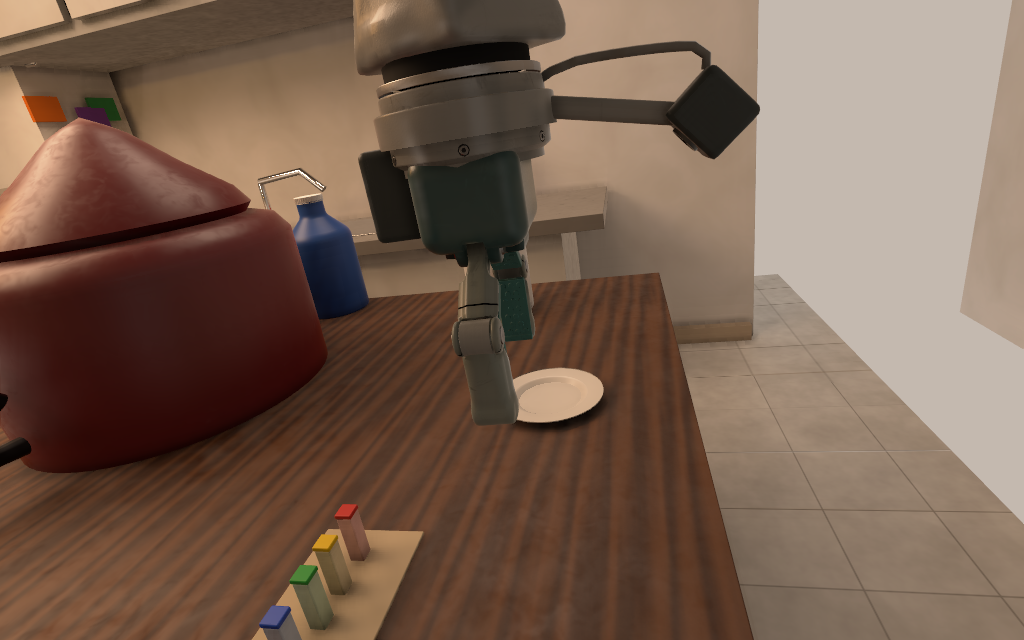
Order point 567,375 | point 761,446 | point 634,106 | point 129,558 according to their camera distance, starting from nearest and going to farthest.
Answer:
point 634,106
point 129,558
point 567,375
point 761,446

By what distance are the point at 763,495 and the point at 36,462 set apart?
192.4cm

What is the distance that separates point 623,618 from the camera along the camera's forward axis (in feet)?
1.71

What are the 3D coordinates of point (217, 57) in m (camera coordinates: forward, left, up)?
(2.795, 1.616, 1.440)

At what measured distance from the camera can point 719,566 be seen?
56.1cm

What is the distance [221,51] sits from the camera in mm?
2778

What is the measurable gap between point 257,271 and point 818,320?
2.89m

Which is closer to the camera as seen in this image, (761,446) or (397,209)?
(397,209)

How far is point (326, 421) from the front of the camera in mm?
1005

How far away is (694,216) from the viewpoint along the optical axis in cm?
263.6

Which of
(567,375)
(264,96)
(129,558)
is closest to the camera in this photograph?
(129,558)

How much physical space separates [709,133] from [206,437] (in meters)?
1.11

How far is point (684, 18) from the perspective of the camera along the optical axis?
2.32m

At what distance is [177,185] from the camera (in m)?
1.03

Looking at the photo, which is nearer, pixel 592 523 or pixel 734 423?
pixel 592 523

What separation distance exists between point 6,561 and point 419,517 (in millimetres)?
626

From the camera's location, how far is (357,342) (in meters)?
1.40

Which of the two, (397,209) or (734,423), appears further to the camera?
(734,423)

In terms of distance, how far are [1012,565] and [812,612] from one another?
558mm

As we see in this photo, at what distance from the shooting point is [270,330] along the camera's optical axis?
3.574ft

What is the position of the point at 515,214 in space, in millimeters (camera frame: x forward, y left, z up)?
(183, -1, 38)

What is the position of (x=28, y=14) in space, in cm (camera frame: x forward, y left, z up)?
(213.1, 202.3, 127.8)

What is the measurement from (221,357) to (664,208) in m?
2.24
